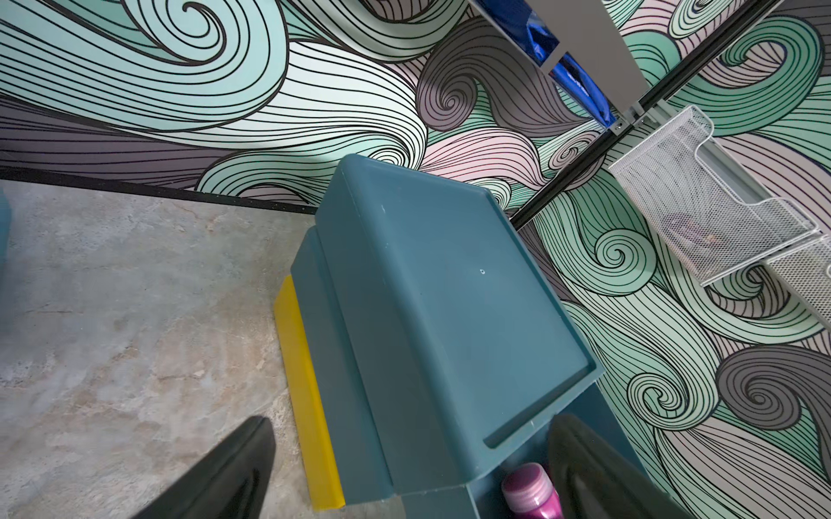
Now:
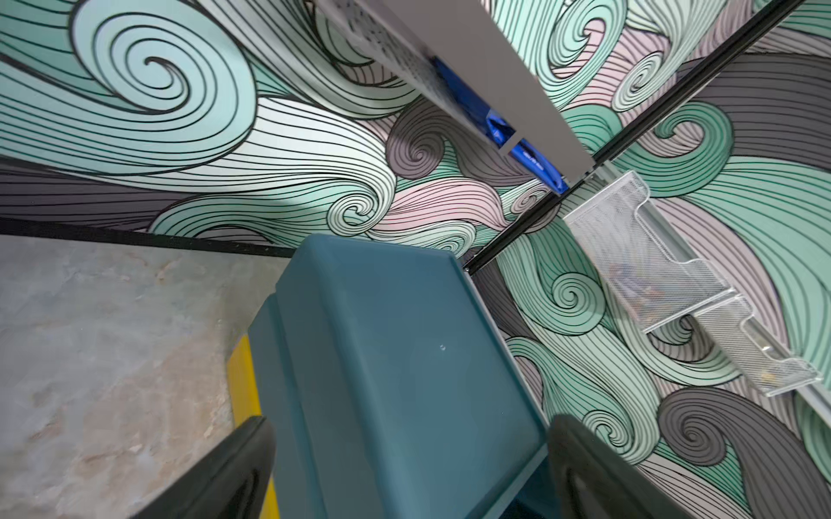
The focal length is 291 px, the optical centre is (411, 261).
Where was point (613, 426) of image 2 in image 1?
[665, 389]
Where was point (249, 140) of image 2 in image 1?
[283, 91]
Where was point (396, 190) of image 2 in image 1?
[427, 143]
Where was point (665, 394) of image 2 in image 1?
[726, 354]
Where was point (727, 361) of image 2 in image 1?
[806, 315]
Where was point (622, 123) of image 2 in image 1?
[681, 54]
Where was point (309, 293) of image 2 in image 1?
[348, 213]
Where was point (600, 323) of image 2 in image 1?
[650, 281]
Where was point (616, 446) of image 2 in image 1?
[668, 410]
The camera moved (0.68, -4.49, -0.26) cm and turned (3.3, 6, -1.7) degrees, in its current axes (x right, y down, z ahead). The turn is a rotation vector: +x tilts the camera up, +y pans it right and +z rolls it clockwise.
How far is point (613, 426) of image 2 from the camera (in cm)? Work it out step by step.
Match in image 1: (665, 389)
Lens distortion: small, but non-square pixels can throw off triangulation
Depth ≈ 67.5 cm
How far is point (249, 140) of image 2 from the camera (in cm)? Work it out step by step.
Match in image 1: (283, 91)
Lens distortion: small, but non-square pixels can throw off triangulation
Depth ≈ 36.4 cm
